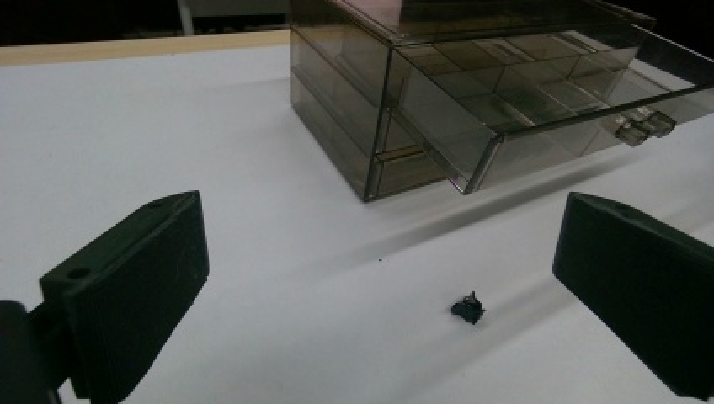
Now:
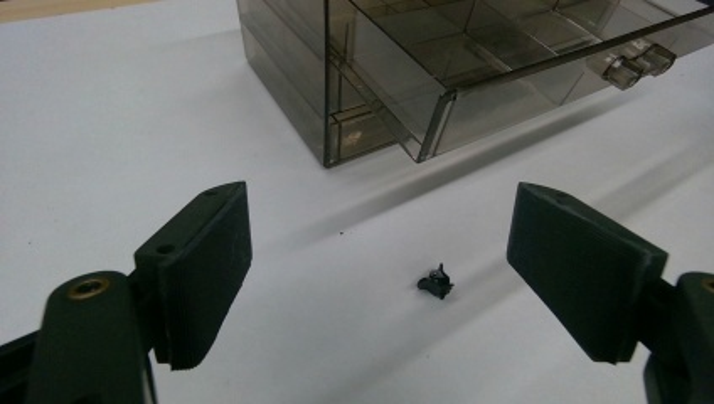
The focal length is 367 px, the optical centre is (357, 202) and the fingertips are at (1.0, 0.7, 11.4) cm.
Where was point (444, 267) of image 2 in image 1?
[476, 294]
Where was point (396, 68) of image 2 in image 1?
[444, 116]
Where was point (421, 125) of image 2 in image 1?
[467, 164]
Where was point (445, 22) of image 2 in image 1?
[477, 84]
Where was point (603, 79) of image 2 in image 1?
[615, 137]
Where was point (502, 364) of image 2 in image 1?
[532, 387]
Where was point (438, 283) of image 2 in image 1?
[471, 308]
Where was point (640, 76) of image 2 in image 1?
[647, 136]
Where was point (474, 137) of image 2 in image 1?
[510, 177]
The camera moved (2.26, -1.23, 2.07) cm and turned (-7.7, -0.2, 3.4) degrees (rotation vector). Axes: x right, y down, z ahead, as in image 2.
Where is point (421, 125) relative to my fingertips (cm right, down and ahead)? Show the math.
In image 1: (467, 164)
Lens distortion: small
Corrected for the turn = (467, 164) rotated by (7.7, 0.2, -3.4) degrees = (467, 106)
Shift in x = 467 − 421 = 46 px
Pixels from centre = 467 − 357 = 110 px
Depth = (focal length × move right − pixels from centre × move ahead) / shift = (367 × 2.26 − 110 × 2.07) / 46 = (829.42 − 227.7) / 46 = 601.72 / 46 = 13.1 cm
Right of the camera = (x − centre x) × depth / focal length = (421 − 357) × 13.1 / 367 = 2.3 cm
Down from the camera = (y − centre y) × depth / focal length = (125 − 202) × 13.1 / 367 = -2.7 cm
From the fingertips = (right, down, depth) − fingertips = (2.3, -2.7, 13.1) − (1.0, 0.7, 11.4) = (1.3, -3.4, 1.7) cm
Between the fingers? no
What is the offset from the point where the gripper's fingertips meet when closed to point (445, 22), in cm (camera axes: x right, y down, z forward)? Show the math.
In image 1: (477, 84)
Lens distortion: small
Corrected for the turn = (477, 84) rotated by (7.7, 0.2, -3.4) degrees = (476, 19)
Shift in x = 476 − 445 = 31 px
Pixels from centre = 476 − 357 = 119 px
Depth = (focal length × move right − pixels from centre × move ahead) / shift = (367 × 2.26 − 119 × 2.07) / 31 = (829.42 − 246.33) / 31 = 583.09 / 31 = 18.8 cm
Right of the camera = (x − centre x) × depth / focal length = (445 − 357) × 18.8 / 367 = 4.5 cm
Down from the camera = (y − centre y) × depth / focal length = (22 − 202) × 18.8 / 367 = -9.2 cm
From the fingertips = (right, down, depth) − fingertips = (4.5, -9.2, 18.8) − (1.0, 0.7, 11.4) = (3.5, -9.9, 7.4) cm
Between the fingers? no
